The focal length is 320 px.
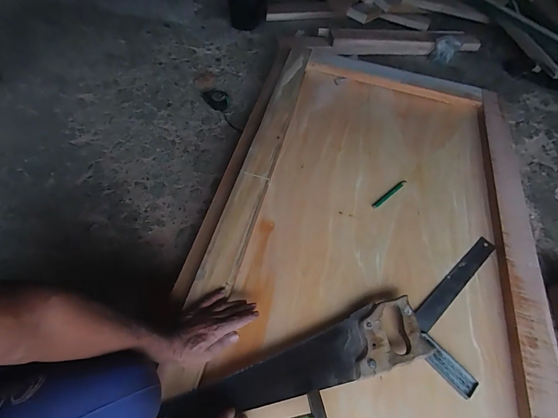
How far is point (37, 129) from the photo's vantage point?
917mm

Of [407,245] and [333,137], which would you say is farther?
[333,137]

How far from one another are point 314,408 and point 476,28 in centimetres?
165.4

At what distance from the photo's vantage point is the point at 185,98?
1.048m

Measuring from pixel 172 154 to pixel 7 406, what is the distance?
687 millimetres

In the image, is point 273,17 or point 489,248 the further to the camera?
point 273,17

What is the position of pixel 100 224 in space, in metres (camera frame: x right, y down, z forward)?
(-0.435, 0.039, 0.775)

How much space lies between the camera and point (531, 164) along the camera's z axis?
3.470ft

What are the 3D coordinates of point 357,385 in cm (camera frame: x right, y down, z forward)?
(14.5, 32.7, 58.9)

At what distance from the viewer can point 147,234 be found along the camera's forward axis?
0.782 meters

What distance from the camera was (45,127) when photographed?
0.923 metres

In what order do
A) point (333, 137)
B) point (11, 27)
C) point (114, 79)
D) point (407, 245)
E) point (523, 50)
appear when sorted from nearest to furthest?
point (407, 245), point (333, 137), point (114, 79), point (11, 27), point (523, 50)

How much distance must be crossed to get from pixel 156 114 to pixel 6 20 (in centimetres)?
72.7

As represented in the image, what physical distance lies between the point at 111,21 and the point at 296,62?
0.800 meters

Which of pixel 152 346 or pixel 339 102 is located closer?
pixel 152 346

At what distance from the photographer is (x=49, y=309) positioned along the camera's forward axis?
1.156ft

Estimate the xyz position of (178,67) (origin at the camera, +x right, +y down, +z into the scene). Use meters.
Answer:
(-0.353, -0.499, 1.118)

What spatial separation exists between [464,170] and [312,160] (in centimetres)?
43.5

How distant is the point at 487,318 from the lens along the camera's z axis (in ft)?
2.206

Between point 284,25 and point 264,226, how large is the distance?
103.8cm

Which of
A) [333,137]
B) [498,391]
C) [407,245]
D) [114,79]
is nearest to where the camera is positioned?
[498,391]

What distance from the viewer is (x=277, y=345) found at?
0.599 metres

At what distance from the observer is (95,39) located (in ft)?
3.778
